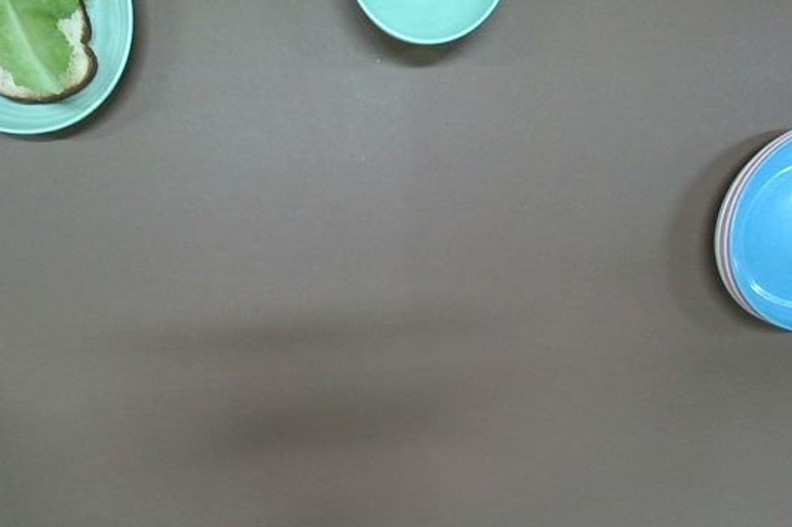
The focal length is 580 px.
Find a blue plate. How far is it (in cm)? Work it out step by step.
Pixel: (791, 228)
Endpoints: (780, 145), (780, 326)
Apparent size = 326 - 145 = 181 px
Physical size ≈ 17.8 cm
Distance from the camera = focal length × physical size / apparent size = 580 × 17.8 / 181 = 57.0 cm
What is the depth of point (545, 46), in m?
0.518
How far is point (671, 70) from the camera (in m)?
0.531
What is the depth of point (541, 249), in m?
0.567
